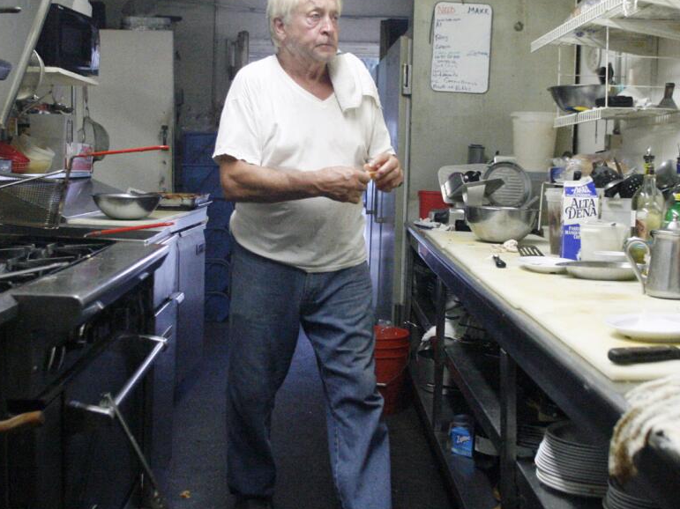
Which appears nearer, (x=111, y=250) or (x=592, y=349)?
(x=592, y=349)

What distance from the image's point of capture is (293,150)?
202 centimetres

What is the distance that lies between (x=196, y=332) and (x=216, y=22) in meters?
3.52

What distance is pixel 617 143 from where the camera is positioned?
3292 mm

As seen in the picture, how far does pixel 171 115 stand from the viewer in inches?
204

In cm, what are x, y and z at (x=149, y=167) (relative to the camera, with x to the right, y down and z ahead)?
(-143, -65, 513)

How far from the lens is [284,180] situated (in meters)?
1.88

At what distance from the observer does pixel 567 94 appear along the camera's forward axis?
301 centimetres

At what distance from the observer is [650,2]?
2284 millimetres

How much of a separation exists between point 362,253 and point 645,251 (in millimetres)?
799

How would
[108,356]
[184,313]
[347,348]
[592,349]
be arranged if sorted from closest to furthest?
[592,349], [108,356], [347,348], [184,313]

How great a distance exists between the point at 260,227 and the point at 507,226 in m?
1.01

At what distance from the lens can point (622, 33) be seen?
9.66 ft

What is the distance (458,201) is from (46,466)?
2263 mm

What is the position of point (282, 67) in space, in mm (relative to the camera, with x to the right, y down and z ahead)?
(-175, -566, 2086)

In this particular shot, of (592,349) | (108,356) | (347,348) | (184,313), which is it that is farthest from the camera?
(184,313)

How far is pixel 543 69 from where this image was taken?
3.91 meters

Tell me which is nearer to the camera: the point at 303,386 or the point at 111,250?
the point at 111,250

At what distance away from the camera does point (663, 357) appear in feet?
3.34

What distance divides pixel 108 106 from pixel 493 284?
166 inches

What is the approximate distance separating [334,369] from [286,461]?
820 millimetres

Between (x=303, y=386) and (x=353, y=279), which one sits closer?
(x=353, y=279)

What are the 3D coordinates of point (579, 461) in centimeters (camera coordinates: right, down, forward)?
(48, 41, 145)
